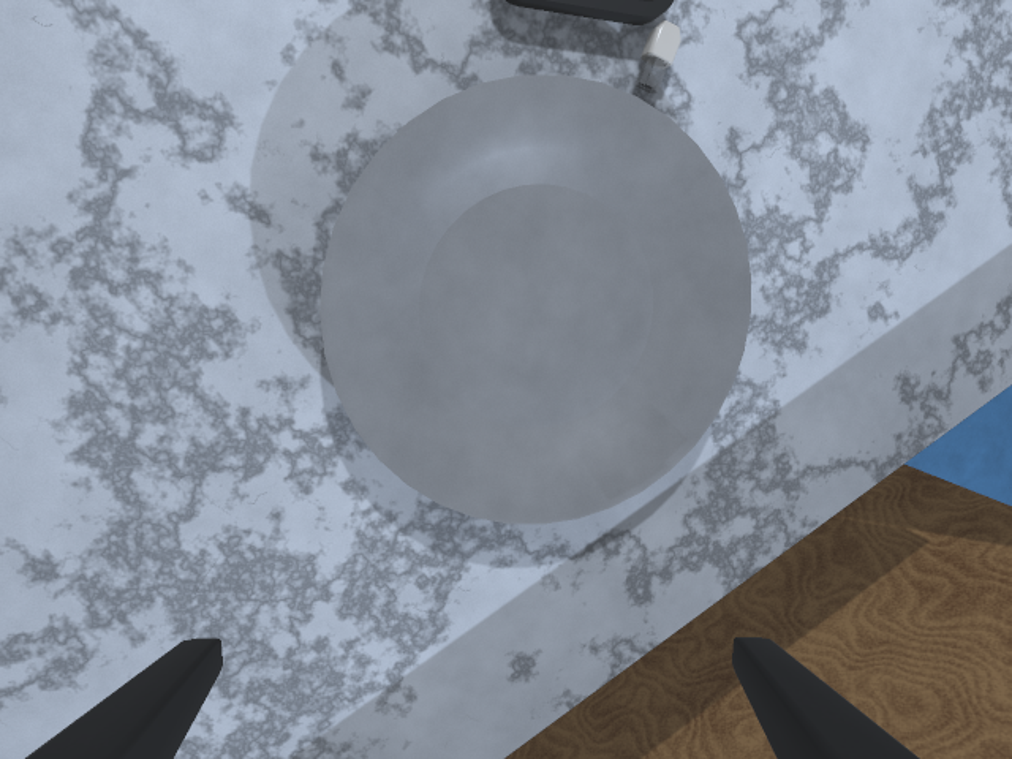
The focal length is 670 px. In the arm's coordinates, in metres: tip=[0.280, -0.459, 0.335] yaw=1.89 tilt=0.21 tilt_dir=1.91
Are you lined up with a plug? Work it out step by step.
Plug: at (658, 56)
Going straight down, the gripper lands at: (390, 383)
Offset right in the picture ~ 0.143 m
Offset up in the picture ~ 0.170 m
Picture right, in the arm's axes = (cos(yaw), sin(yaw)) = (cos(1.89), sin(1.89)) = (-0.314, 0.949)
Picture up, in the arm's axes = (-sin(yaw), cos(yaw)) = (-0.949, -0.314)
Move = offset right * picture right + offset up * picture up = 0.143 * (-0.314, 0.949) + 0.170 * (-0.949, -0.314) = (-0.206, 0.082) m
New position = tip + move = (0.280, -0.459) + (-0.206, 0.082) = (0.074, -0.377) m
Length of the move = sqrt((-0.206)**2 + 0.082**2) = 0.222 m
Lined up (within 0.02 m)? 0.222 >= 0.02, so no
